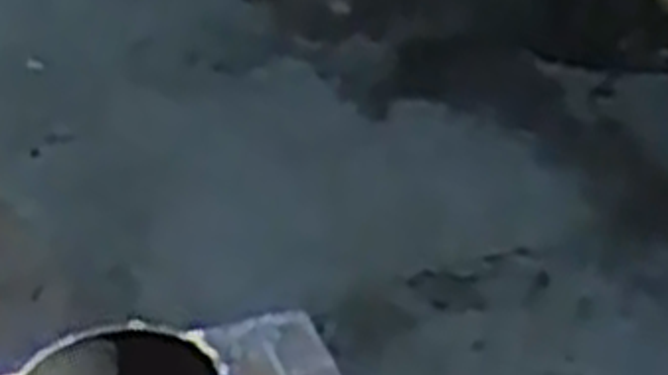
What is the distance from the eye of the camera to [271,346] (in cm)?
169.6

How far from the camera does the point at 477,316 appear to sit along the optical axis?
96.90 inches

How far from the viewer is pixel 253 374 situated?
5.433ft

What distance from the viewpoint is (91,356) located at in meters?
1.458

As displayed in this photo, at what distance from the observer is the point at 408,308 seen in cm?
252.5
